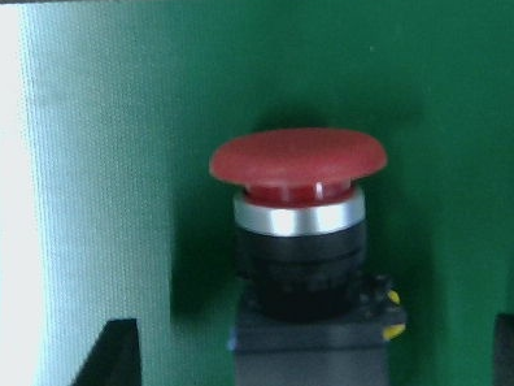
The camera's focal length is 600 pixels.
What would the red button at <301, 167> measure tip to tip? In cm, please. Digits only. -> 4.1
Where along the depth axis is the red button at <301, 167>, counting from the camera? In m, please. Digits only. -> 0.132
